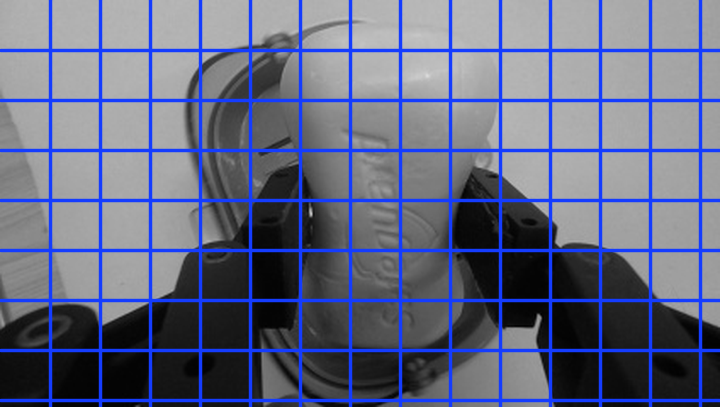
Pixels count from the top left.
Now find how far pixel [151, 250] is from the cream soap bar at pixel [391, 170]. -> 12.5 centimeters.
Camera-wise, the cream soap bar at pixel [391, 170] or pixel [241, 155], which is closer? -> The cream soap bar at pixel [391, 170].
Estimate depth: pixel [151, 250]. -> 16.1 centimeters.
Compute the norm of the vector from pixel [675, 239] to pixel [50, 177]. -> 28.5 centimeters.
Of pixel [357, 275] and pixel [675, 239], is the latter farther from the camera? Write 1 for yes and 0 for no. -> 1
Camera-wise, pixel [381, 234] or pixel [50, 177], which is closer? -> Pixel [381, 234].
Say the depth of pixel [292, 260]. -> 8.5 centimeters.
